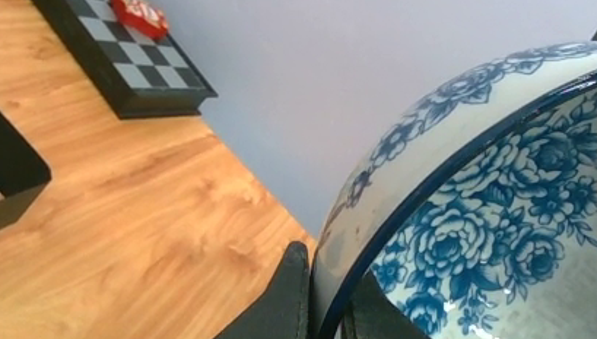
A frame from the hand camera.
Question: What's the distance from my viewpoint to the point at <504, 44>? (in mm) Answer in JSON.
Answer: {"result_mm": 749}

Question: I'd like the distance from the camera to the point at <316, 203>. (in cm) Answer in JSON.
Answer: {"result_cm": 87}

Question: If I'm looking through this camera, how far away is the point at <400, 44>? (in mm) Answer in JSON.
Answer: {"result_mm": 788}

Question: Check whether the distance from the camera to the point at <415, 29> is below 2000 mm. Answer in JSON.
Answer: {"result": true}

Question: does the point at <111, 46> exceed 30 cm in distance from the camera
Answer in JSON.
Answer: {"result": true}

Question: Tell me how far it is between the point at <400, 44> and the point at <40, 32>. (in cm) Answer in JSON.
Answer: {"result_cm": 42}

